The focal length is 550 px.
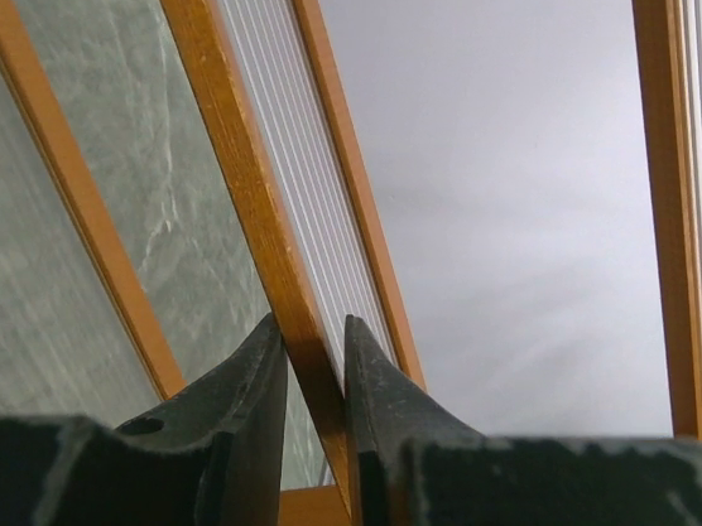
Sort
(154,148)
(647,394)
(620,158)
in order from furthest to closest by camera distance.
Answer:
(647,394), (620,158), (154,148)

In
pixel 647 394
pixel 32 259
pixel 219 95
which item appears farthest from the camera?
pixel 647 394

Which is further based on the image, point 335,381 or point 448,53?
point 448,53

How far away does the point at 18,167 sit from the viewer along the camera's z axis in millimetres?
260

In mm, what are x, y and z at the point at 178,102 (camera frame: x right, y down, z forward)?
(-141, -131, 441)

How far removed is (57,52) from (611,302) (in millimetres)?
571

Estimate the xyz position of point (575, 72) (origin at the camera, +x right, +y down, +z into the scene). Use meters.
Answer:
(0.213, -0.181, 0.518)

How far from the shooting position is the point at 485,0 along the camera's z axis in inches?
19.74

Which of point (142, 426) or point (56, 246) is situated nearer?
point (142, 426)

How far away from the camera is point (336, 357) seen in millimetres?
134

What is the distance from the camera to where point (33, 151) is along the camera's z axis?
27.2cm

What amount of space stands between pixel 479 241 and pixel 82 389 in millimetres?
433

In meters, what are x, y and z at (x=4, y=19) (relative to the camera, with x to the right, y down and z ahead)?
(-0.164, -0.115, 0.251)

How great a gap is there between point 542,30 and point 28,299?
477 millimetres

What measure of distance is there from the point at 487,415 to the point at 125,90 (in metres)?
0.550

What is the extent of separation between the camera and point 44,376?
24.9 centimetres

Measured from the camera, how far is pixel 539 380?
2.157ft

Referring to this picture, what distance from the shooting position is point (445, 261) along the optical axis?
607 mm

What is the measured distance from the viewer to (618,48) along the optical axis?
505 millimetres

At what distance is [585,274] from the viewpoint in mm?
597

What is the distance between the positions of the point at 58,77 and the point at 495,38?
0.382 m

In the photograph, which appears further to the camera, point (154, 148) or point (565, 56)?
point (565, 56)

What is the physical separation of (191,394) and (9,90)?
0.250 metres
